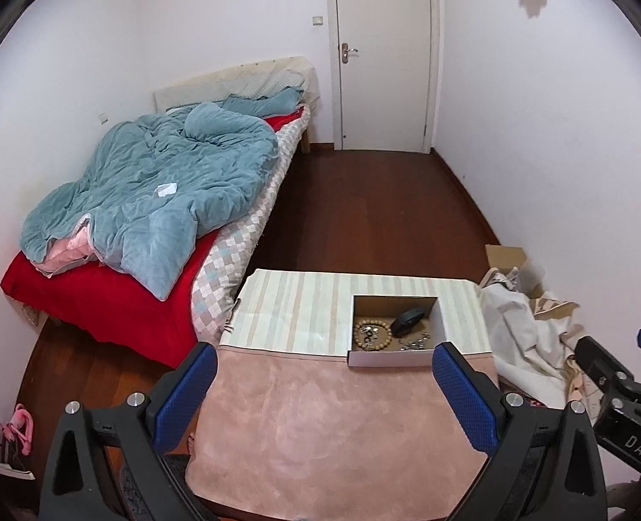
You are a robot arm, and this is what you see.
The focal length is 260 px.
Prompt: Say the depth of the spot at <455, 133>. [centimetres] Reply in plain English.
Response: The range from the camera to the spot at <455, 133> is 168.6 centimetres.

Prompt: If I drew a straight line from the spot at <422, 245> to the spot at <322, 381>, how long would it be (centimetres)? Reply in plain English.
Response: Between the spot at <422, 245> and the spot at <322, 381>, the distance is 111.2 centimetres.

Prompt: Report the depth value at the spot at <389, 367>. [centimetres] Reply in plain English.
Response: The depth of the spot at <389, 367> is 45.7 centimetres.

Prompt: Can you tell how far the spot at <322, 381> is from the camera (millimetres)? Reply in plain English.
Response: The z-distance from the camera to the spot at <322, 381> is 446 millimetres.

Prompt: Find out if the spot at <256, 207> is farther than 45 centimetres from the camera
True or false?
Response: true

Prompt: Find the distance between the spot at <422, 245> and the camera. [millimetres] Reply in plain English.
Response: From the lens, the spot at <422, 245> is about 1361 millimetres away.

